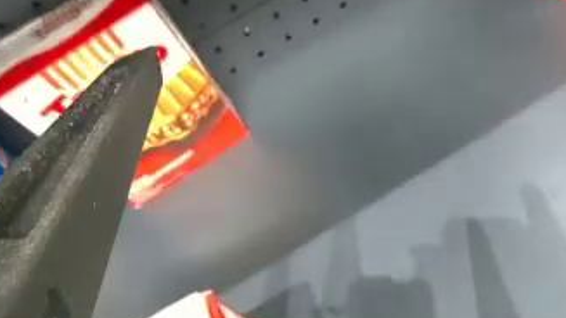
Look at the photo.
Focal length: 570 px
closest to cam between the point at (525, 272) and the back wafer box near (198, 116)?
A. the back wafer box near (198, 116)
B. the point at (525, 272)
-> B
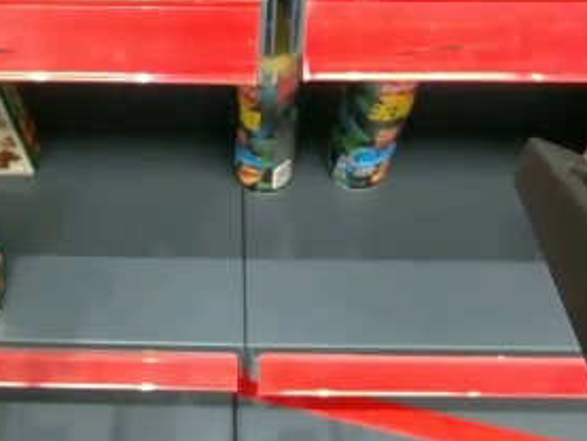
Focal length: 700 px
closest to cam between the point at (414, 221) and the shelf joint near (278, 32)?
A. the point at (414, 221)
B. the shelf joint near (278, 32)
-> B
